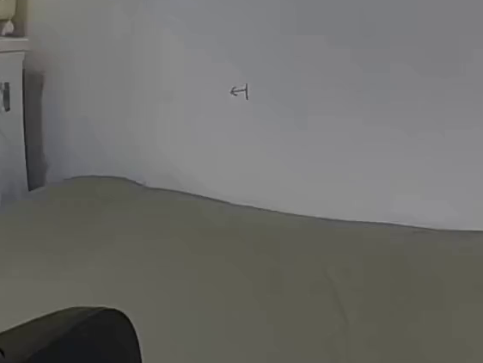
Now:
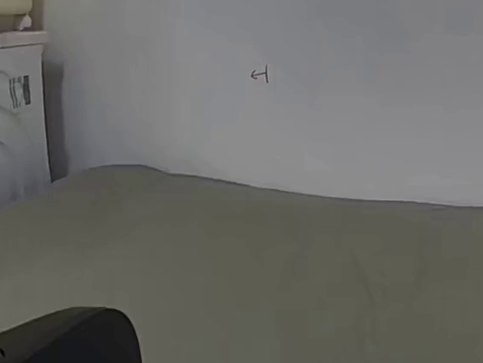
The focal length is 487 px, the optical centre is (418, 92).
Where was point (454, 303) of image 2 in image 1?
[428, 328]
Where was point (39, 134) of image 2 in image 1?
[18, 142]
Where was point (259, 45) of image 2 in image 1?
[240, 61]
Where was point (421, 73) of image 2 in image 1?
[401, 96]
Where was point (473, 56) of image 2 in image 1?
[454, 80]
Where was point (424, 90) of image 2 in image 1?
[403, 113]
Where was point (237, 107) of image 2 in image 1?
[216, 123]
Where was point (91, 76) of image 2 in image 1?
[71, 85]
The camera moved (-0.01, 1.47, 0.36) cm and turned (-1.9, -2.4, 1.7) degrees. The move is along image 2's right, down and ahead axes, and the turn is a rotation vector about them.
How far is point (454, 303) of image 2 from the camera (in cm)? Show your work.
In image 1: (428, 328)
Lens distortion: too large to triangulate
Depth ≈ 66.6 cm
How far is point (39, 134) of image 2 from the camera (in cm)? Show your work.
In image 1: (18, 142)
Lens distortion: too large to triangulate
Depth ≈ 101.3 cm
